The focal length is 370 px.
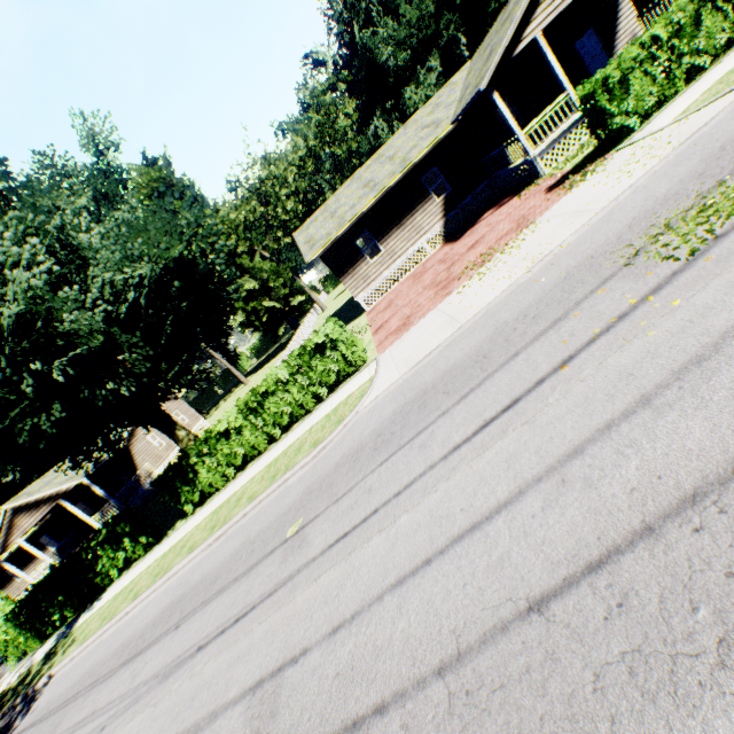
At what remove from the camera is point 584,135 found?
52.8ft

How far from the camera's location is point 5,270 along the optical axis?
1066cm

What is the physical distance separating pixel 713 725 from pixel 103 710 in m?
10.7

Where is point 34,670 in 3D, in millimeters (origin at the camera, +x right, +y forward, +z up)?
(-12418, 13727, -11346)

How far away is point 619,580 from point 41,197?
58.6m

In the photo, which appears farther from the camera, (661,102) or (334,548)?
(661,102)

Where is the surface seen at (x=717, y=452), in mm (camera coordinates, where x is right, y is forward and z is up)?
(3056, 3201, -745)

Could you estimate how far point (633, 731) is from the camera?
92.3 inches

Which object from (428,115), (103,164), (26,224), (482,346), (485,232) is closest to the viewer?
(482,346)

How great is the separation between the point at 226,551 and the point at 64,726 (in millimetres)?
4919

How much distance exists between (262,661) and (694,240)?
9.02m

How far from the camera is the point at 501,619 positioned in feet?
11.2

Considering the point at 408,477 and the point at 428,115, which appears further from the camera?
the point at 428,115

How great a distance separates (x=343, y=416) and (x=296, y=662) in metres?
6.26

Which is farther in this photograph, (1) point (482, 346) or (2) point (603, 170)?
(2) point (603, 170)

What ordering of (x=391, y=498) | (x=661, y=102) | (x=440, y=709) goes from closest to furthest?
(x=440, y=709) < (x=391, y=498) < (x=661, y=102)

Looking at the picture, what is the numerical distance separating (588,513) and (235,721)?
17.1 feet

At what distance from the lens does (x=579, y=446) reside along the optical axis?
4.25 meters

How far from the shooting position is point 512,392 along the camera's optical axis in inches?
234

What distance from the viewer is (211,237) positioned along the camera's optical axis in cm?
4041

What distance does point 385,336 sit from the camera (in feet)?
47.9

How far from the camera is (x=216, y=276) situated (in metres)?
12.6

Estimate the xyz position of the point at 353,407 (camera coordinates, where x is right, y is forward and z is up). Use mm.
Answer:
(-380, 10578, -1174)
